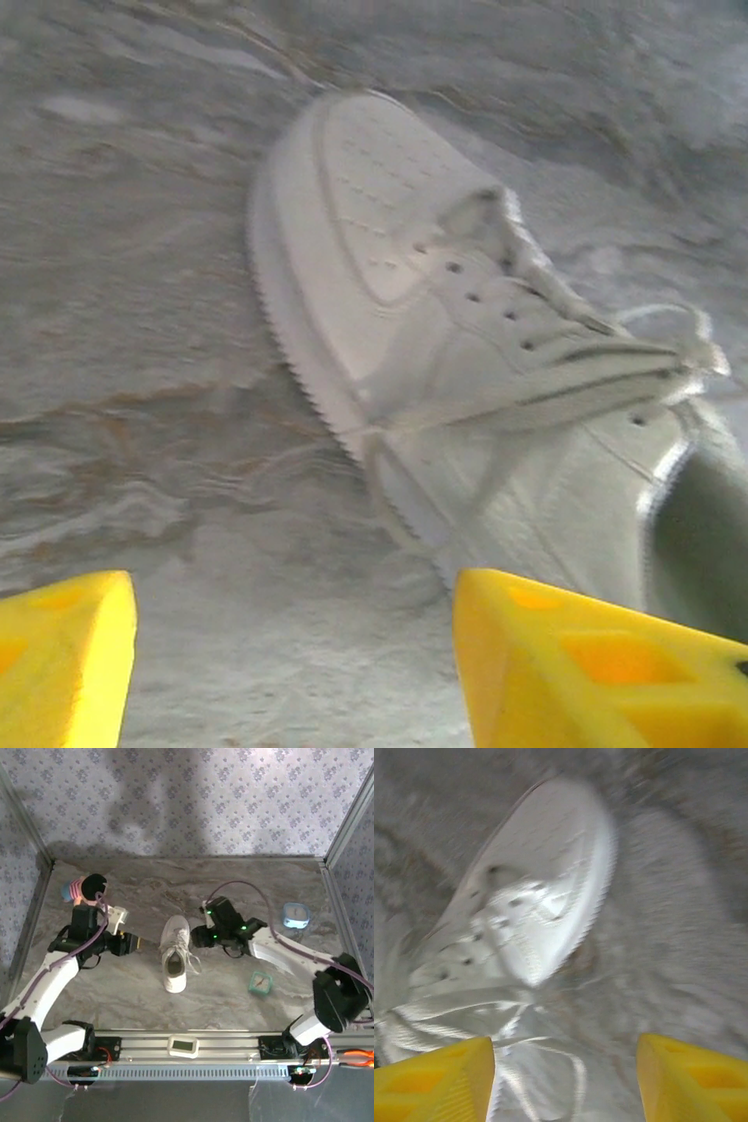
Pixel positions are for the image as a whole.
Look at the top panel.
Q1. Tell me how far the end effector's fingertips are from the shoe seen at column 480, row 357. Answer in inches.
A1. roughly 5.4 inches

